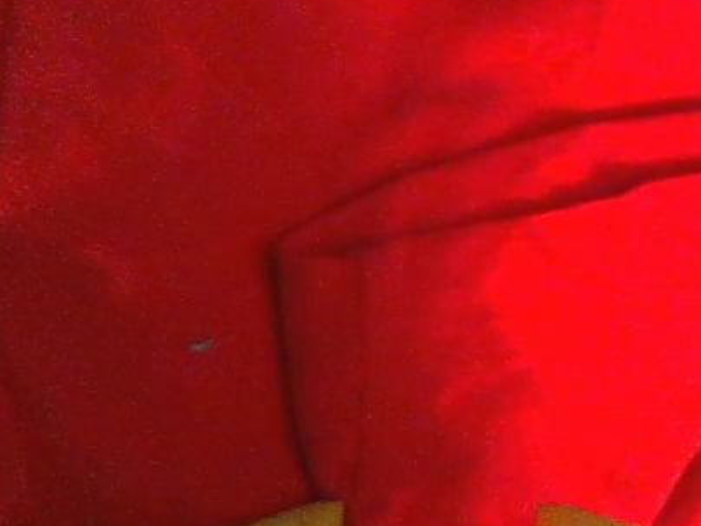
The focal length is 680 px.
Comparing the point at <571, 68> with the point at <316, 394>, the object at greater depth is the point at <571, 68>.
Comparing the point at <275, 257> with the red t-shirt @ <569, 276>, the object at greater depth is the red t-shirt @ <569, 276>.
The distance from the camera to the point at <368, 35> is 94 millimetres.
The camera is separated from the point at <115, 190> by 77 millimetres.
